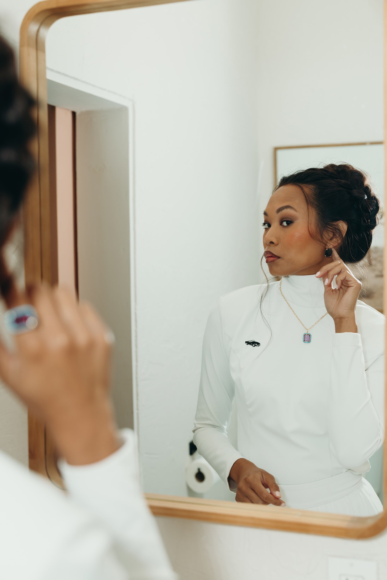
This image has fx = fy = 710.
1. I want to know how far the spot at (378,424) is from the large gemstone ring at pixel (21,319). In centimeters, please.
around 38.4 centimeters
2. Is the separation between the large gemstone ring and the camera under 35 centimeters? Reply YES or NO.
NO
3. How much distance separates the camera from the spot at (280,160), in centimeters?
around 74.2 centimeters
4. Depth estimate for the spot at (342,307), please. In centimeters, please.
around 72.7 centimeters
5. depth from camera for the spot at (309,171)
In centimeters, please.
around 73.2 centimeters
